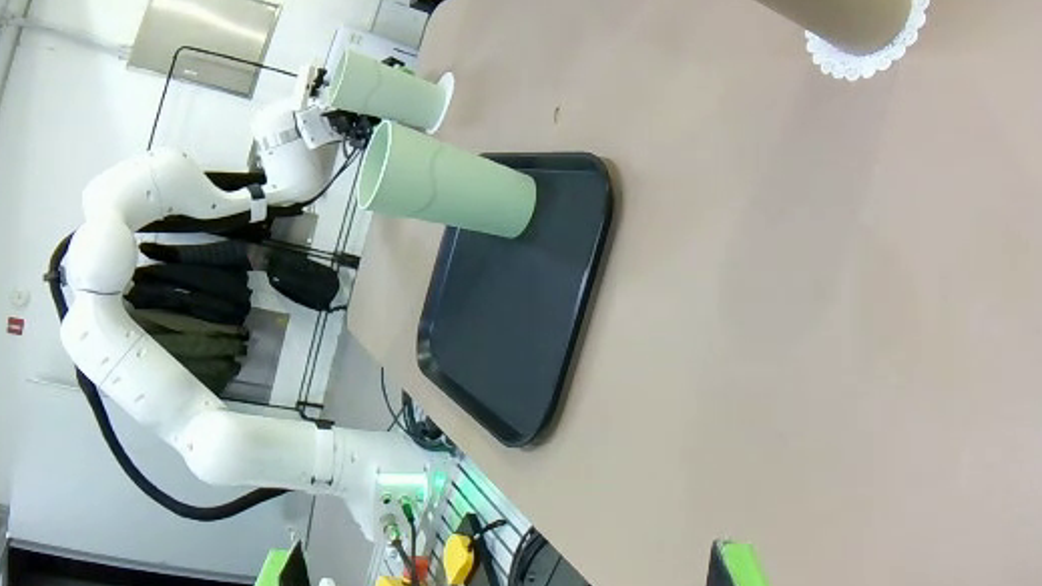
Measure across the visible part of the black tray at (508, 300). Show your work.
Physical span ≈ 26.4 cm
Opposite edges: (474, 417), (549, 154)
Span in pixels = sqrt((549 - 474)^2 + (417 - 154)^2) = 273 px
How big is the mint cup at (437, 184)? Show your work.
Physical span ≈ 17.1 cm
Opposite edges: (364, 160), (530, 216)
Span in pixels = sqrt((530 - 364)^2 + (216 - 160)^2) = 175 px
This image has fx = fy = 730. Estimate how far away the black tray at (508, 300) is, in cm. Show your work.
Distance from the camera = focal length * physical span / span in pixels = 730 * 26.4 / 273 = 70.6 cm
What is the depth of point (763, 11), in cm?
44.7
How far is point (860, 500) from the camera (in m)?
0.332
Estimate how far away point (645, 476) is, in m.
0.488
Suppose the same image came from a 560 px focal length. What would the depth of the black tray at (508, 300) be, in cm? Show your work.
Distance from the camera = focal length * physical span / span in pixels = 560 * 26.4 / 273 = 54.2 cm
